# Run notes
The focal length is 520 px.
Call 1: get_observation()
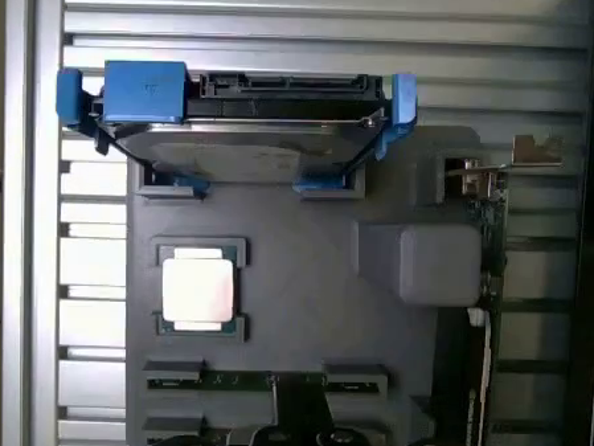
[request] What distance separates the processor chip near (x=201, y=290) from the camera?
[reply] ~304 millimetres
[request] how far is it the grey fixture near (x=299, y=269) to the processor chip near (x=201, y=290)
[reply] ~61 millimetres
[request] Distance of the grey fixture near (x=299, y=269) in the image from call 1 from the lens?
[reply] ~321 millimetres
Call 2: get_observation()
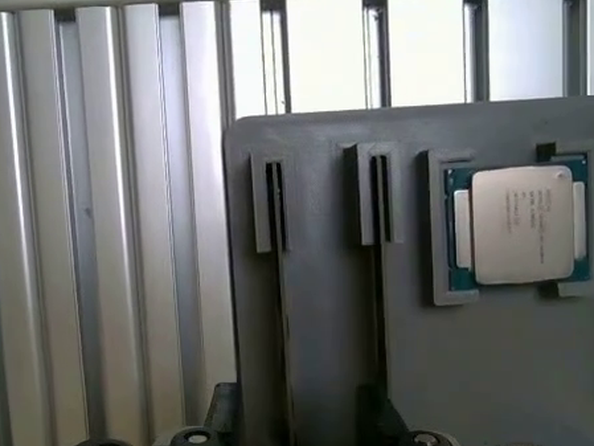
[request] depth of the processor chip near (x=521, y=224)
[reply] ~194 millimetres
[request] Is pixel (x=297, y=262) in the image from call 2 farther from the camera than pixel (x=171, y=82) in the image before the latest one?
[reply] yes
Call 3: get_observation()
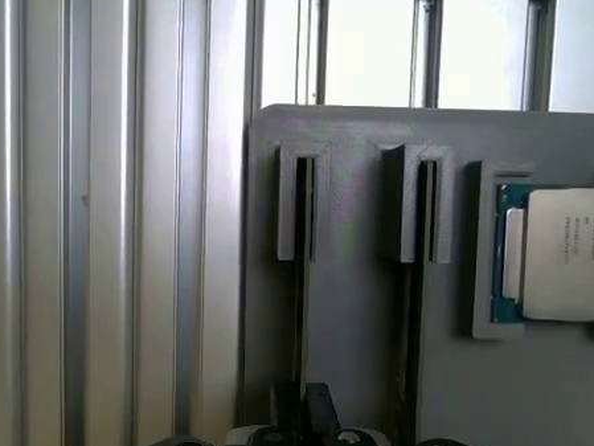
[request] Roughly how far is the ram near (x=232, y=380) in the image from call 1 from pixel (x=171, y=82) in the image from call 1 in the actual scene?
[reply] ~205 millimetres
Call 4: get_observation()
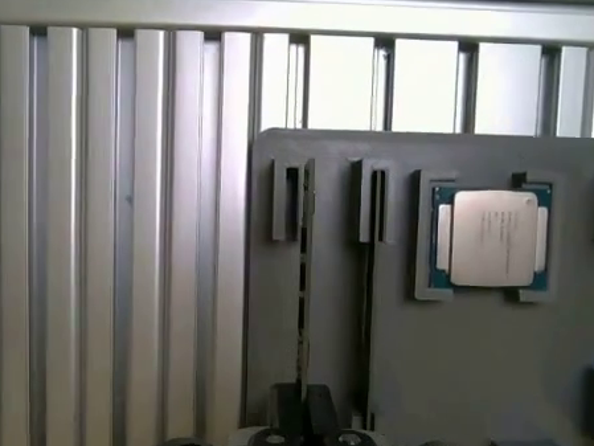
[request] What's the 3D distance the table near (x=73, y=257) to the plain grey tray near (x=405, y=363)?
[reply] ~163 millimetres
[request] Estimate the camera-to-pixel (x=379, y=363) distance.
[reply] ~242 millimetres
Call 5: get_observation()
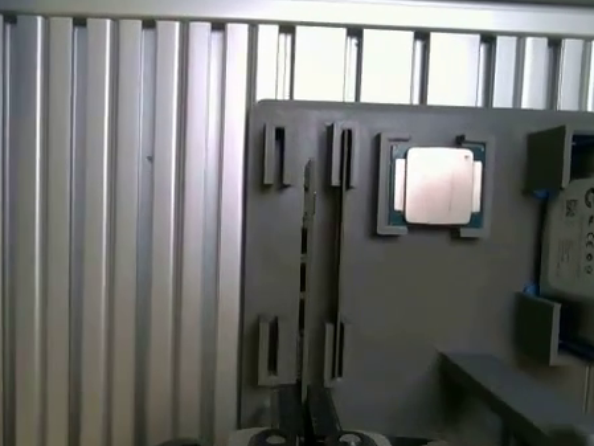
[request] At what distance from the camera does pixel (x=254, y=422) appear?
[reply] ~304 millimetres
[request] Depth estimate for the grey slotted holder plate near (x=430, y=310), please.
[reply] ~310 millimetres
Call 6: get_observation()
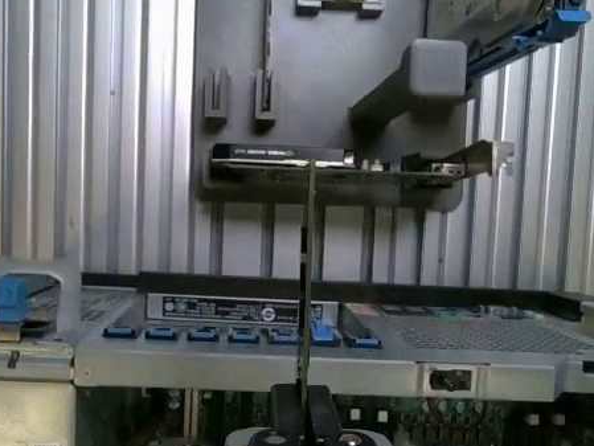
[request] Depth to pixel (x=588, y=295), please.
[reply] ~400 millimetres
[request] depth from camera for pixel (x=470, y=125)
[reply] ~422 millimetres
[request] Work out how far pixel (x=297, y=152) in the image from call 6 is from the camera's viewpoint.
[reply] ~325 millimetres
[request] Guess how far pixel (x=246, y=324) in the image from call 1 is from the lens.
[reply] ~319 millimetres
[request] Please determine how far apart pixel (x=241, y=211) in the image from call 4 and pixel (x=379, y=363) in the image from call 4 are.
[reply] ~95 millimetres
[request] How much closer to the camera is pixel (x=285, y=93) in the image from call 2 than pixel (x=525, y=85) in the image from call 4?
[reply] 48 millimetres
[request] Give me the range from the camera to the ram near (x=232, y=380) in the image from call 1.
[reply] ~315 millimetres
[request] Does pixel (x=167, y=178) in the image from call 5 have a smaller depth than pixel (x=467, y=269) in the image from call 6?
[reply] yes
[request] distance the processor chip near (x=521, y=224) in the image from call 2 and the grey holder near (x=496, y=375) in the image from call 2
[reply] ~62 millimetres
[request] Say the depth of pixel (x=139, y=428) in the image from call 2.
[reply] ~204 millimetres
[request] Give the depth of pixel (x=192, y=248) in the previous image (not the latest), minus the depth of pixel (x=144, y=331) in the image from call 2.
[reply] 100 millimetres
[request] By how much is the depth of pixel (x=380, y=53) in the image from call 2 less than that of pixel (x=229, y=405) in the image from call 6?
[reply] 170 millimetres
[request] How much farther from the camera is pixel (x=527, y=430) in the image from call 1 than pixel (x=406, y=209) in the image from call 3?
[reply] 183 millimetres
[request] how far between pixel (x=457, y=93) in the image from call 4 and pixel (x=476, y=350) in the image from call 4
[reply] ~121 millimetres
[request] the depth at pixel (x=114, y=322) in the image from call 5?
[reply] ~300 millimetres
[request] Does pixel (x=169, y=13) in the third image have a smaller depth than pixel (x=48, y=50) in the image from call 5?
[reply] yes
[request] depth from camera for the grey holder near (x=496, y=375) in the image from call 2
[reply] ~209 millimetres
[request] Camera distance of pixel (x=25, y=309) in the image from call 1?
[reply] ~319 millimetres
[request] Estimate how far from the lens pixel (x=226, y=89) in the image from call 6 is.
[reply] ~381 millimetres
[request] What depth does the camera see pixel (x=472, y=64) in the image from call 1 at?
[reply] ~337 millimetres
